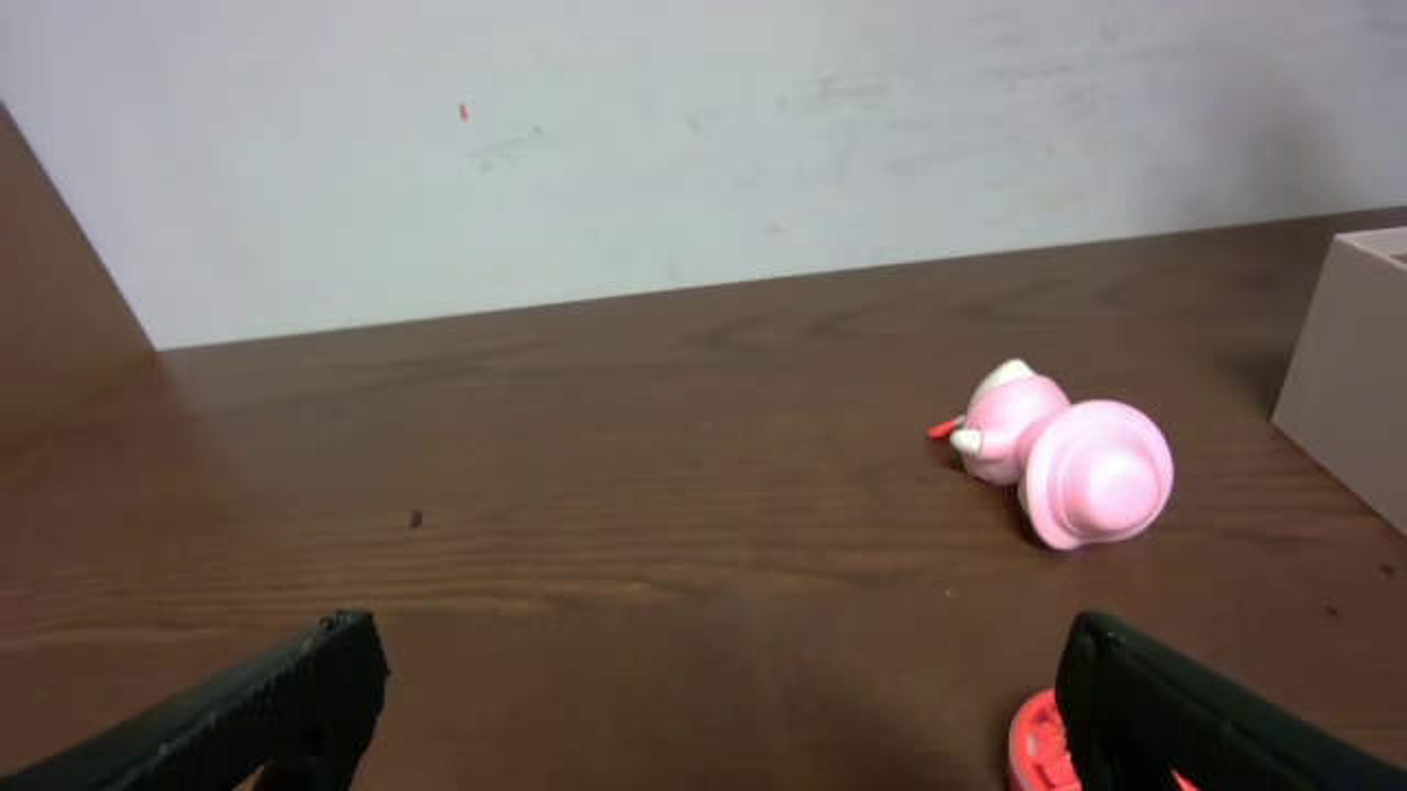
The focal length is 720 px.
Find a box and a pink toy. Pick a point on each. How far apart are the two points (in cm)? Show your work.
Box: at (1342, 409), depth ≈ 32.1 cm
Pink toy: at (1082, 453), depth ≈ 29.4 cm
Offset across the image ≈ 13.5 cm
Depth offset = 32.1 - 29.4 = 2.7 cm
Total distance = √(offset across the image² + depth offset²) = √(13.5² + 2.7²) = 13.8 cm
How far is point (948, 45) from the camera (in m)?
0.509
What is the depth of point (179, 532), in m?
0.423
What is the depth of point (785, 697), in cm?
27.5
